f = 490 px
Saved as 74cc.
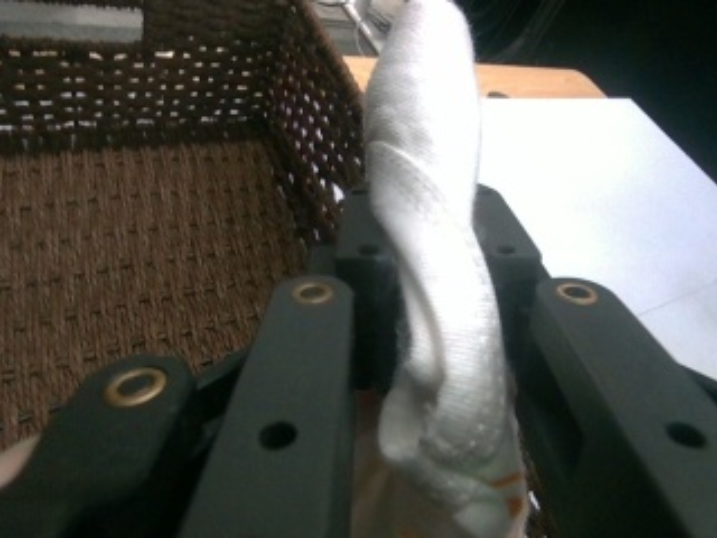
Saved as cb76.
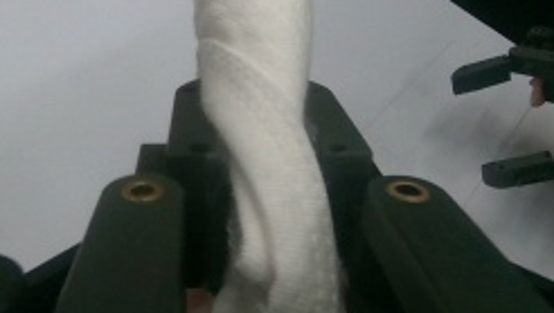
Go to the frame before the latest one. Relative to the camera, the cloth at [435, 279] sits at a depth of 8.4cm.
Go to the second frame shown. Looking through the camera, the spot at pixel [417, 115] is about 42.5cm away.
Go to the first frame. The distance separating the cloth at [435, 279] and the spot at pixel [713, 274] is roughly 55.1cm.
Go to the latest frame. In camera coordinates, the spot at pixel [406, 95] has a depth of 43.5cm.
